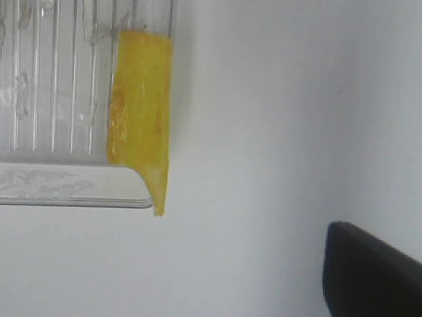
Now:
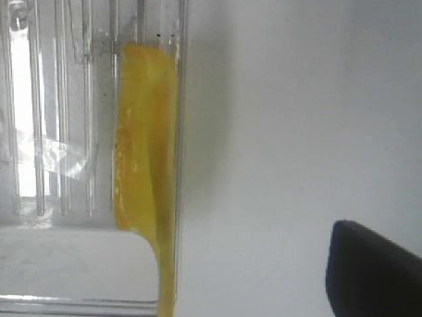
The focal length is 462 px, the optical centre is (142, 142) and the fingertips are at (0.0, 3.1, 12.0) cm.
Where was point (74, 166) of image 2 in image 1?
[78, 117]
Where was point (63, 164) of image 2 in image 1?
[70, 115]
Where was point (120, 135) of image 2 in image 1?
[115, 96]
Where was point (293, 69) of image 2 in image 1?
[241, 54]
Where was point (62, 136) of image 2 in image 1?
[71, 95]
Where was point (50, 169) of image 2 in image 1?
[60, 119]
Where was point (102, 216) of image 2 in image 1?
[96, 155]
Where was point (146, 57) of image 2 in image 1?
[141, 37]
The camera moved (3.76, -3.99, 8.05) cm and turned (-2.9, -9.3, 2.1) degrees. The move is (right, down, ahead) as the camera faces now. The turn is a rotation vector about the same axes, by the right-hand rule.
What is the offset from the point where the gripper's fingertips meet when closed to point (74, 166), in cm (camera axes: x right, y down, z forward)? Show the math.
Match in image 1: (78, 117)
Lens distortion: small
Corrected for the turn = (78, 117) rotated by (2.9, 9.3, -2.1) degrees = (152, 95)
Disparity in x = 152 - 74 = 78 px
Pixels from centre = 152 - 142 = 10 px
Depth = (focal length * move right - pixels from centre * move ahead) / disparity = (462 * 3.76 - 10 * 8.05) / 78 = (1737.12 - 80.5) / 78 = 1656.62 / 78 = 21.2 cm
Right of the camera = (x - centre x) * depth / focal length = (74 - 142) * 21.2 / 462 = -3.1 cm
Down from the camera = (y - centre y) * depth / focal length = (166 - 142) * 21.2 / 462 = 1.1 cm
From the fingertips = (right, down, depth) - fingertips = (-3.1, 1.1, 21.2) - (0.0, 3.1, 12.0) = (-3.1, -2.0, 9.2) cm
Would closing now pinch that exact spot? no
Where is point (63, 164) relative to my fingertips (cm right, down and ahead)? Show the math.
Match in image 1: (70, 115)
Lens distortion: small
Corrected for the turn = (70, 115) rotated by (2.9, 9.3, -2.1) degrees = (144, 93)
Disparity in x = 144 - 63 = 81 px
Pixels from centre = 144 - 142 = 2 px
Depth = (focal length * move right - pixels from centre * move ahead) / disparity = (462 * 3.76 - 2 * 8.05) / 81 = (1737.12 - 16.1) / 81 = 1721.02 / 81 = 21.2 cm
Right of the camera = (x - centre x) * depth / focal length = (63 - 142) * 21.2 / 462 = -3.6 cm
Down from the camera = (y - centre y) * depth / focal length = (164 - 142) * 21.2 / 462 = 1.0 cm
From the fingertips = (right, down, depth) - fingertips = (-3.6, 1.0, 21.2) - (0.0, 3.1, 12.0) = (-3.6, -2.1, 9.2) cm
Would closing now pinch that exact spot? no
